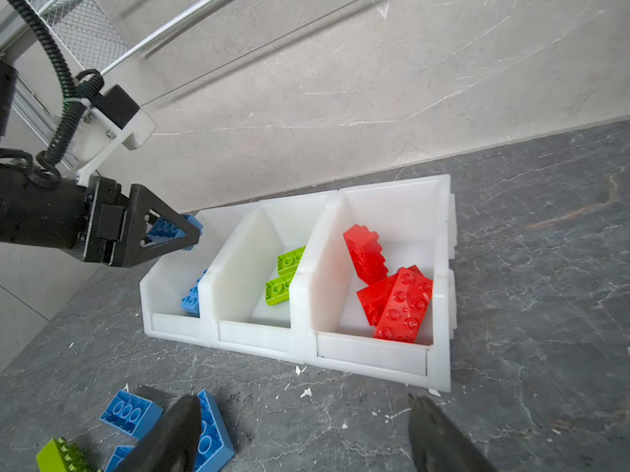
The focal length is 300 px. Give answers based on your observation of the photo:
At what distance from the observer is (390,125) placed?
1.619 feet

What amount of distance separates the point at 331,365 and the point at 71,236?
23.9 cm

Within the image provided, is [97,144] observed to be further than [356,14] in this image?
No

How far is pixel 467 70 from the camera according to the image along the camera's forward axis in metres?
0.42

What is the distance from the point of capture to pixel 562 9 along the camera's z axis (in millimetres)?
362

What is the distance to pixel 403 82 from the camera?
448mm

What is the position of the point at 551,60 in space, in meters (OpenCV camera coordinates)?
(0.302, -0.210, 0.393)

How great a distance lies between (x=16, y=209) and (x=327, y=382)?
28.1 centimetres

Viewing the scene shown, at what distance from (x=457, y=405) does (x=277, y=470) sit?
0.495 feet

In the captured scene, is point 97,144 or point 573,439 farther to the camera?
point 97,144

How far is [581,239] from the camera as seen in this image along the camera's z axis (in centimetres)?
28.9

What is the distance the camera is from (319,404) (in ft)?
0.87

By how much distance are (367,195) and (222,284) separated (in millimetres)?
187

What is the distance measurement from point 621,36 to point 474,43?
15.7 centimetres

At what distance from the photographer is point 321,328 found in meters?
0.28

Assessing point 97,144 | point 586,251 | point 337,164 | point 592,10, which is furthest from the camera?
point 337,164

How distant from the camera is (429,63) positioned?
16.76 inches

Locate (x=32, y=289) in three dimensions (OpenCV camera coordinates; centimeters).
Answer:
(-61.4, 10.9, 62.3)

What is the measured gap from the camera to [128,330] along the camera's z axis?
0.45 meters

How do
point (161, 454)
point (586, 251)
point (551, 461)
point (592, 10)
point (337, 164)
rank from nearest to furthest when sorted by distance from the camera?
1. point (161, 454)
2. point (551, 461)
3. point (586, 251)
4. point (592, 10)
5. point (337, 164)

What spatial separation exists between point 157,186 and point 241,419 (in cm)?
60.4

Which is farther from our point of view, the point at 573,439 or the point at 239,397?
the point at 239,397

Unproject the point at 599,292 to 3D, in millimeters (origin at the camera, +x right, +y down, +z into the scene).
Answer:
(233, 44, 251)
